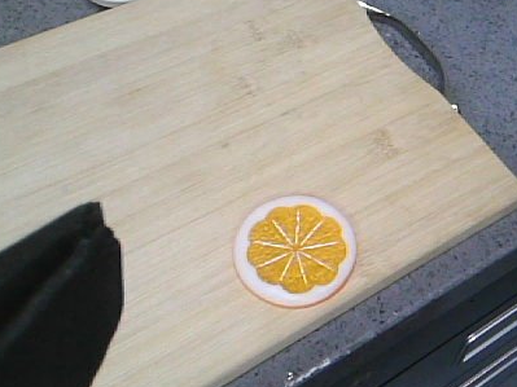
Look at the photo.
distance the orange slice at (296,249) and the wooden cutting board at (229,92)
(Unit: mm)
108 millimetres
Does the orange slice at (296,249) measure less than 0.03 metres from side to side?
No
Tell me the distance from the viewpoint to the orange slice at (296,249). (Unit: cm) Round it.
31 centimetres
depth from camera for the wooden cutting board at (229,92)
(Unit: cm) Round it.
37 centimetres
